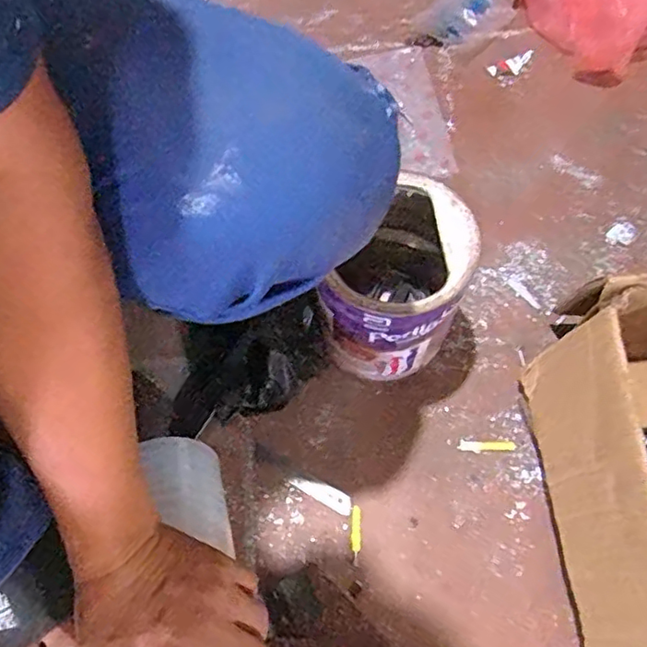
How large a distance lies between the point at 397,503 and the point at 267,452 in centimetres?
13.0

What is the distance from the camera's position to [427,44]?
74.3 centimetres

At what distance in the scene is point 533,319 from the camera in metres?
0.608

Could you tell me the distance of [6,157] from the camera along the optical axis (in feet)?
0.687

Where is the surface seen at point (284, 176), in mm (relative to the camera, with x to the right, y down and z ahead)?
(-18, -62, 253)

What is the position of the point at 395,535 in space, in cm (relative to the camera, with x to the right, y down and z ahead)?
(6.3, 19.0, 52.6)

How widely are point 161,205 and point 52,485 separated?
167 millimetres

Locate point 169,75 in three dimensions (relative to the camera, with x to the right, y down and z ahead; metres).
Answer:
(-0.066, -0.104, 0.250)

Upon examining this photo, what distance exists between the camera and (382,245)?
2.006ft

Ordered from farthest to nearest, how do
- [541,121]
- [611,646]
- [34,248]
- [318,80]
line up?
[541,121], [611,646], [318,80], [34,248]

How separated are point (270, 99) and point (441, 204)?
251mm

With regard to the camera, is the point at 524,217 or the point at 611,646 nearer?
the point at 611,646

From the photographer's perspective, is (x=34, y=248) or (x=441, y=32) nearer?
(x=34, y=248)

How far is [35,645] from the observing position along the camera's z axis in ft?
1.516

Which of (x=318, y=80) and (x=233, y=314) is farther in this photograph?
(x=233, y=314)

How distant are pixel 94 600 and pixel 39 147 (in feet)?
0.872

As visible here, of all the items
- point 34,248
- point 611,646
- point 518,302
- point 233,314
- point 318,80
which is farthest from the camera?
point 518,302

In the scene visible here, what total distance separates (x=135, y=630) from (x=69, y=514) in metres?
0.083

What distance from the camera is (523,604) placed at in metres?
0.506

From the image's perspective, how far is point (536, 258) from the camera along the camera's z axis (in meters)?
0.634

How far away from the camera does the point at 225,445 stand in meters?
0.563

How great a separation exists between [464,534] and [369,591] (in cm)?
9.9

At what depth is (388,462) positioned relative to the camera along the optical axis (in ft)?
1.829
